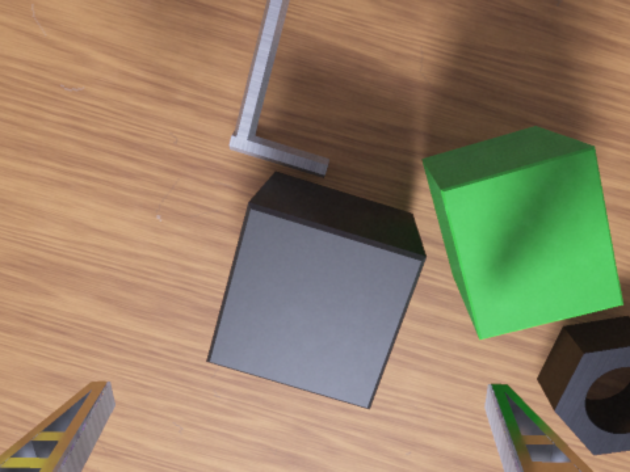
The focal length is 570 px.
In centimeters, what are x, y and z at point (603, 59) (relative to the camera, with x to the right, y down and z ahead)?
(8.8, -5.4, 16.9)

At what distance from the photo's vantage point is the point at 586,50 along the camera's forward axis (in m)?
0.17

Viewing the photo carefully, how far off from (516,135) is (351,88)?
5.3 centimetres

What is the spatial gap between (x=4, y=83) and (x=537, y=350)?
201mm

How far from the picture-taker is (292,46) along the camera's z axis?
176 mm

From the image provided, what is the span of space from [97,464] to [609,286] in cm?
19.9

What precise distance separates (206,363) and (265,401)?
0.086 ft

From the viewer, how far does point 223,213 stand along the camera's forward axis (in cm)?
19.4

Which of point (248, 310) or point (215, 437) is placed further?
point (215, 437)

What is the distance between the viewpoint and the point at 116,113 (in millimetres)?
187

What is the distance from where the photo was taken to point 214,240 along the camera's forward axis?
0.20 meters

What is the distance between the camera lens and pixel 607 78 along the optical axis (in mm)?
171

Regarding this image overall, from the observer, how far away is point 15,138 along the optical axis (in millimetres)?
193

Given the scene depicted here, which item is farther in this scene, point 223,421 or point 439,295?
point 223,421

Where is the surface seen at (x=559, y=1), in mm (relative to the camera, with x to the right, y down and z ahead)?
(73, -70, 166)

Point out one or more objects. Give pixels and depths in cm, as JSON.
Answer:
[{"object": "hex key", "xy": [256, 97], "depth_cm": 17.6}, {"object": "cube", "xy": [318, 290], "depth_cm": 14.8}, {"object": "block", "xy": [525, 230], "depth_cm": 13.6}]

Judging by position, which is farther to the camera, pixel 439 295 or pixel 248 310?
pixel 439 295

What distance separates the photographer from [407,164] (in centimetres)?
18.4
